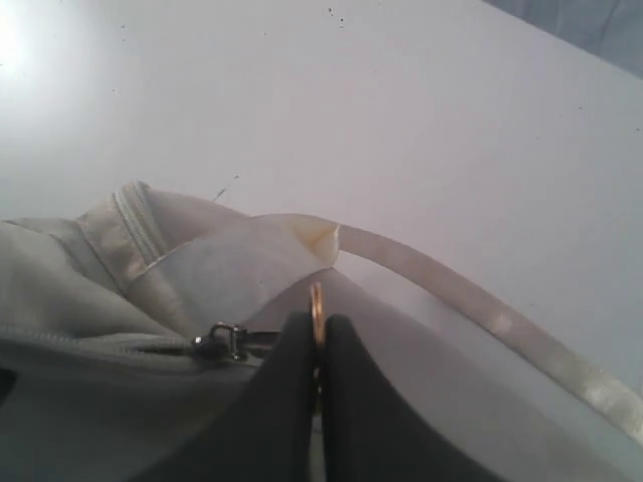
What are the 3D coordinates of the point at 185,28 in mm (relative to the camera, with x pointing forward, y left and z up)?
(444, 120, 171)

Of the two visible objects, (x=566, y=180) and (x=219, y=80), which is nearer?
(x=566, y=180)

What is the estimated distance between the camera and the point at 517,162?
325 mm

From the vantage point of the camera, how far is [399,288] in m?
0.31

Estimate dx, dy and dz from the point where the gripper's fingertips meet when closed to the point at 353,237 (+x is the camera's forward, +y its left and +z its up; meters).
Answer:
(0.207, -0.022, 0.021)

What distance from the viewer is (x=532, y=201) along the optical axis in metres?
0.31

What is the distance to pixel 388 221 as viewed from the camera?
1.071 feet

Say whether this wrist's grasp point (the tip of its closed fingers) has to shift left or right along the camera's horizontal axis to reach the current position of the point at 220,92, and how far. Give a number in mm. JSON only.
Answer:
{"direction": "left", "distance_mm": 81}

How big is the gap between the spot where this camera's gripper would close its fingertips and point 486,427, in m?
0.19

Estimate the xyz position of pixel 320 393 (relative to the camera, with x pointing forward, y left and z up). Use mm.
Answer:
(102, 0, -35)

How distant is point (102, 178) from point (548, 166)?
0.33 metres

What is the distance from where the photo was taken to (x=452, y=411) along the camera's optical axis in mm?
270

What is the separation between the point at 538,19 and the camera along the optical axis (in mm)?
371

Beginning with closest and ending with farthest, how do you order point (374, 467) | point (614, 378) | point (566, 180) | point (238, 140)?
point (374, 467)
point (614, 378)
point (566, 180)
point (238, 140)

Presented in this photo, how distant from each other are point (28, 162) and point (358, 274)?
11.62 inches

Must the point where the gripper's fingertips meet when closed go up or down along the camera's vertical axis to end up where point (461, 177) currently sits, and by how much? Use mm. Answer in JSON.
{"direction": "up", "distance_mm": 61}

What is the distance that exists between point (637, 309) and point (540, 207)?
77 millimetres

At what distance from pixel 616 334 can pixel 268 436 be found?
10.35 inches

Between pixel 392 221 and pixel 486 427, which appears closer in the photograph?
pixel 486 427

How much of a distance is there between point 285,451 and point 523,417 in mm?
240

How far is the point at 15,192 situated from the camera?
0.40 metres

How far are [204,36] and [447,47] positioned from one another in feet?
0.68

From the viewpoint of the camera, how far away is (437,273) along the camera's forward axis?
30.5cm

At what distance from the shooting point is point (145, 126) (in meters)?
0.41

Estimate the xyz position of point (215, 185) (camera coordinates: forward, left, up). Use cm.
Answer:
(36.7, 7.7, 2.6)

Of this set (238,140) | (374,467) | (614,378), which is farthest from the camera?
(238,140)

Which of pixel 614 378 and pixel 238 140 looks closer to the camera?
pixel 614 378
